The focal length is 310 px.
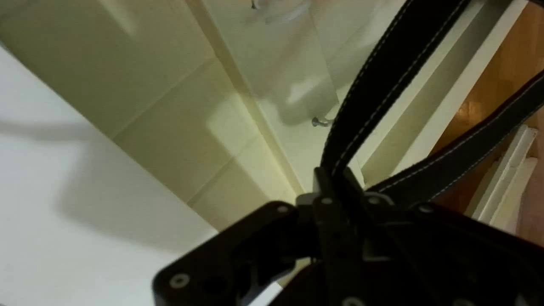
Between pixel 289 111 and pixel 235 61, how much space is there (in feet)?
0.25

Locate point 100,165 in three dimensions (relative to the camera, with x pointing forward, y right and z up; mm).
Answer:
(132, -74, -5)

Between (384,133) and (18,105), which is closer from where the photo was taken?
(18,105)

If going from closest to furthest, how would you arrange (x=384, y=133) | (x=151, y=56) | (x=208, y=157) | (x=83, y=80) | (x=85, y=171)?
(x=85, y=171) → (x=83, y=80) → (x=151, y=56) → (x=208, y=157) → (x=384, y=133)

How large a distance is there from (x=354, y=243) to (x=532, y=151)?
73.82 inches

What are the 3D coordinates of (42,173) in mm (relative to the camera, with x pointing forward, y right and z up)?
(120, -89, -7)

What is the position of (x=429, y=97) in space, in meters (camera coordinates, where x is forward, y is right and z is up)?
(0.502, 0.250, 0.091)

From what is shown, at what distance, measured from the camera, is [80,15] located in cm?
18.1

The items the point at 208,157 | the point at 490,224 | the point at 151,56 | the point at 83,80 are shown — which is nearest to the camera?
the point at 83,80

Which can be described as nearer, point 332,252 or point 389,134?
point 332,252

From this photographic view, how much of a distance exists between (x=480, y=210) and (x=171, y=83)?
1441 mm

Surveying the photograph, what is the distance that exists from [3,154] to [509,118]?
270mm

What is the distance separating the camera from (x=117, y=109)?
208 mm

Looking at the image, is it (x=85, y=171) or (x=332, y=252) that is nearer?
(x=332, y=252)

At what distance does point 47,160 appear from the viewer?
120mm

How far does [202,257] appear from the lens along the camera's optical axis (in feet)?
0.30

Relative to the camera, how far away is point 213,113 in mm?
259

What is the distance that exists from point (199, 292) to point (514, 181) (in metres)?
1.69

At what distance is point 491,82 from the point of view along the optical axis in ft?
4.62

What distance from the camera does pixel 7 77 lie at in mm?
102

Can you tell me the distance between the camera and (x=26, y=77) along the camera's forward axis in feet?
0.35

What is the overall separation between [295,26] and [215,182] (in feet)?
0.50

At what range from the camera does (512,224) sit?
1.74 m
